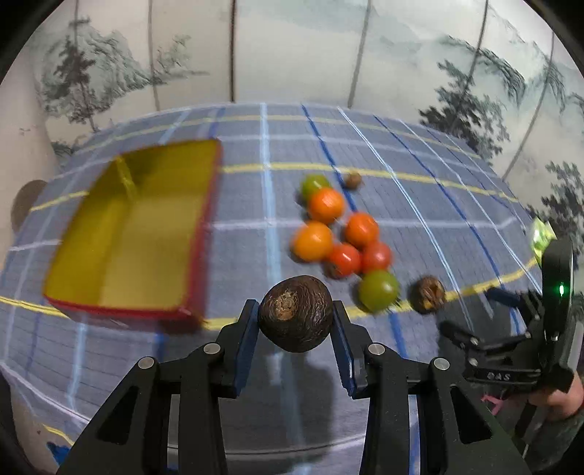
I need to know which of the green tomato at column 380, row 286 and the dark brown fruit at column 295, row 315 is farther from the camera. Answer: The green tomato is more distant.
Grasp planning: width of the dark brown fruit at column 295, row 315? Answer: roughly 0.039 meters
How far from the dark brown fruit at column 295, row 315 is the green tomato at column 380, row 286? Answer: Roughly 0.098 meters in a straight line.
